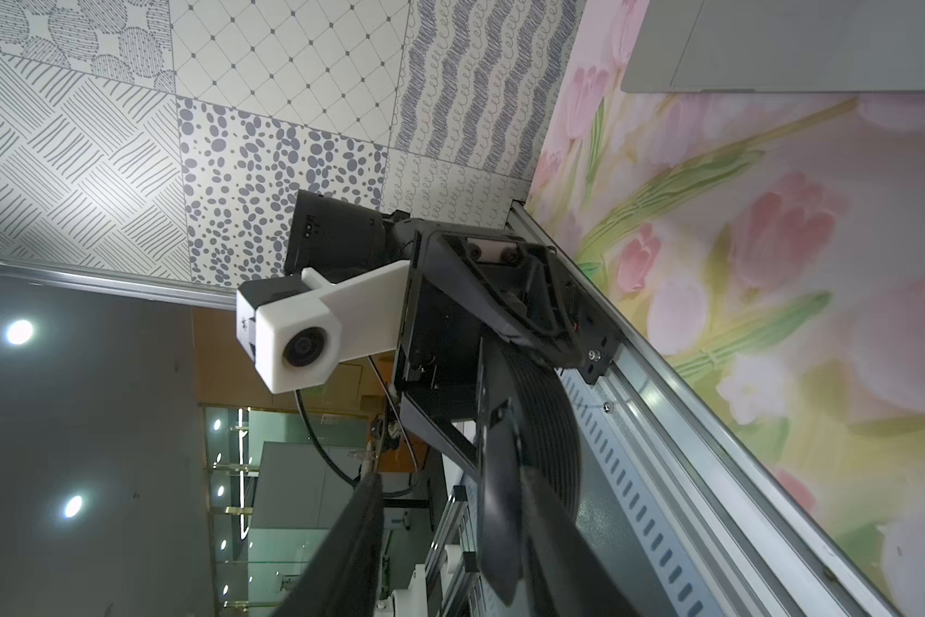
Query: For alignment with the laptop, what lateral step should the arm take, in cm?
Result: Right by 22.7 cm
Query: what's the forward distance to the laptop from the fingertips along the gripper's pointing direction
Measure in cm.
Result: 27.4 cm
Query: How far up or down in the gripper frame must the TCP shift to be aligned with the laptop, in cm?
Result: Up by 12.7 cm
